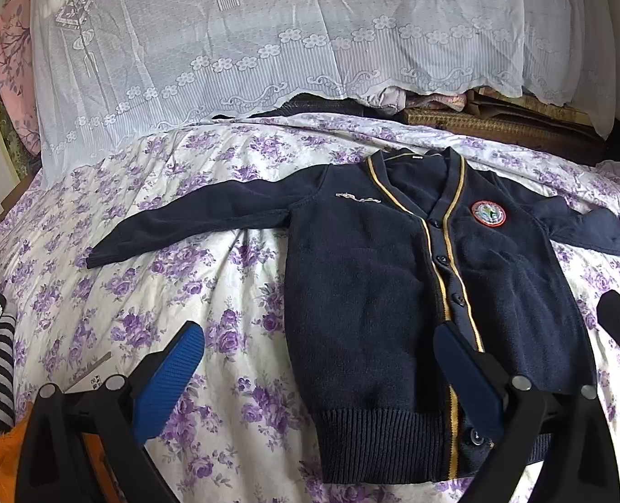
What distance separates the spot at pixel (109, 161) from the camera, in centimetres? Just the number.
58.6
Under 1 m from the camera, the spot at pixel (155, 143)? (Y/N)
Y
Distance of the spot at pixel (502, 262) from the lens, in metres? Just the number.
0.245
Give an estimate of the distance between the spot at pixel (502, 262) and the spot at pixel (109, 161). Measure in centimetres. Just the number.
86.8
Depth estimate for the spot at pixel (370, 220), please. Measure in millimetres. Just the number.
318
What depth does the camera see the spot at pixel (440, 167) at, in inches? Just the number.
14.6
